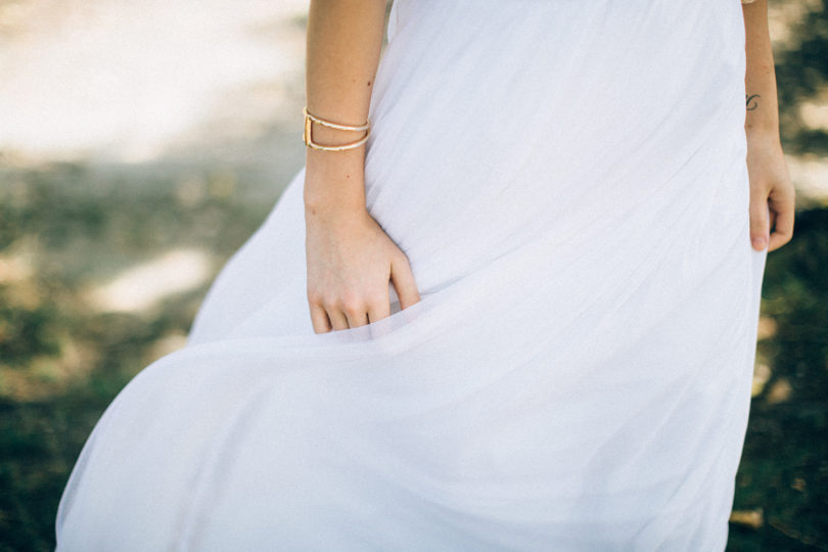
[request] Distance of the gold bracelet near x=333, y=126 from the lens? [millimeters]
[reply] 770 millimeters
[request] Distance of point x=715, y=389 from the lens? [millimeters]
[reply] 822 millimeters
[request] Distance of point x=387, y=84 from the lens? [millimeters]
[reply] 821 millimeters
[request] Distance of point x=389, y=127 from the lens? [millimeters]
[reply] 811 millimeters
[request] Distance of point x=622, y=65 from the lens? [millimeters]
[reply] 763 millimeters
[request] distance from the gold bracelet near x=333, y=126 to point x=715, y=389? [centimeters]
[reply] 43.9 centimeters
